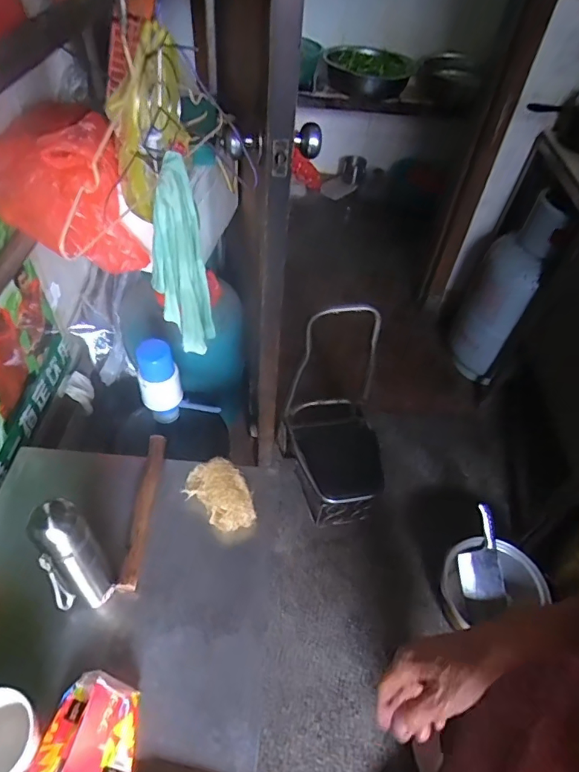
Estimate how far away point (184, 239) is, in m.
0.71
